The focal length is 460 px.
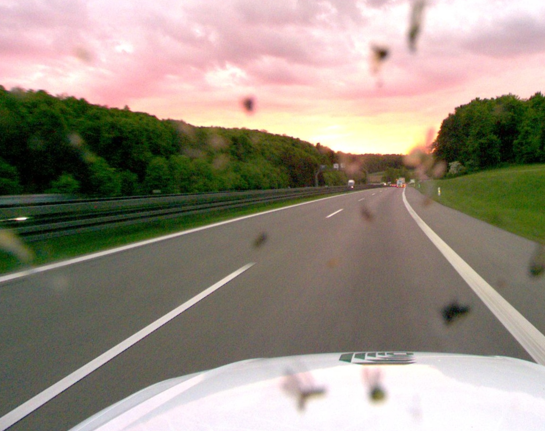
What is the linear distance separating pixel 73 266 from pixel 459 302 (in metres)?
7.71

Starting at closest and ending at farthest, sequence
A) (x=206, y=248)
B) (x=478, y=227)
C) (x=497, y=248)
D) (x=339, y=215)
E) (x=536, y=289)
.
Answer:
(x=536, y=289), (x=497, y=248), (x=206, y=248), (x=478, y=227), (x=339, y=215)

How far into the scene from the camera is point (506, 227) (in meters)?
13.3

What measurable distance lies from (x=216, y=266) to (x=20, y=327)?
3.68 metres

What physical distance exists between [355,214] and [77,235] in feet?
42.6

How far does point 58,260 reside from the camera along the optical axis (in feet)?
35.4

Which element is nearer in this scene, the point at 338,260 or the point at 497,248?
the point at 338,260

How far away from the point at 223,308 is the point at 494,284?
12.5 ft

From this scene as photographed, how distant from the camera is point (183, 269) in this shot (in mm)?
8998

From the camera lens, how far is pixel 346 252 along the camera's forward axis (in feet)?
33.1

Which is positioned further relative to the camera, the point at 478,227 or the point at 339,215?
the point at 339,215

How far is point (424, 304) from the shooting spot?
562 centimetres

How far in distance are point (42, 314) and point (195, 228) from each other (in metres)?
10.8

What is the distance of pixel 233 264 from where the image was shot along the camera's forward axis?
9209mm

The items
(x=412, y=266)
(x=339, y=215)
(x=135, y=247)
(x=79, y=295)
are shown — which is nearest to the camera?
(x=79, y=295)

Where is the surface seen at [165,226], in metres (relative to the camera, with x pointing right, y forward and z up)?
(-3.49, 17.31, -0.33)

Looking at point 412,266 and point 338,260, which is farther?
point 338,260

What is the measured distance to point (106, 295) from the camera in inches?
287

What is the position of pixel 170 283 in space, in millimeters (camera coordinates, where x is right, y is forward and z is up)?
(-1478, 7789, -1026)

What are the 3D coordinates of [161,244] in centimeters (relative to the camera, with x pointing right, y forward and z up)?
(-271, 1296, -71)

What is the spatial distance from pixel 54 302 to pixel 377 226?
36.2 ft

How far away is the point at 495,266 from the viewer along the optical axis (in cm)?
762

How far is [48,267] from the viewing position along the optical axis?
393 inches
